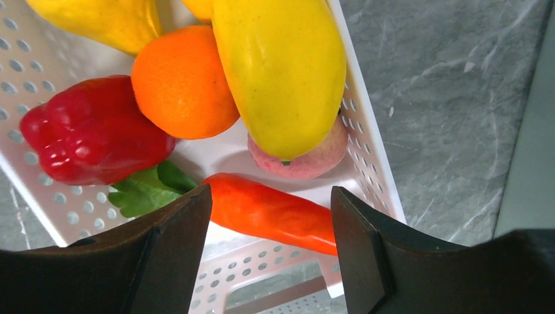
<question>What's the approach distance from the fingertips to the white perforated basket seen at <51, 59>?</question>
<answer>Roughly 4.4 inches.</answer>
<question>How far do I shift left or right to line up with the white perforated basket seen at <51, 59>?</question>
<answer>6.8 inches to the left.</answer>
